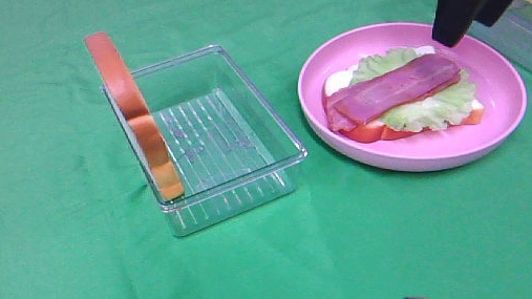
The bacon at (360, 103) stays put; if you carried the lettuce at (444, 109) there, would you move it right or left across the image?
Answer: left
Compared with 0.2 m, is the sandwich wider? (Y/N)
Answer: N
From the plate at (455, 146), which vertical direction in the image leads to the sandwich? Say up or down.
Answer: up
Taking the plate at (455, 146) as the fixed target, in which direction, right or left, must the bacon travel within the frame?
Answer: right
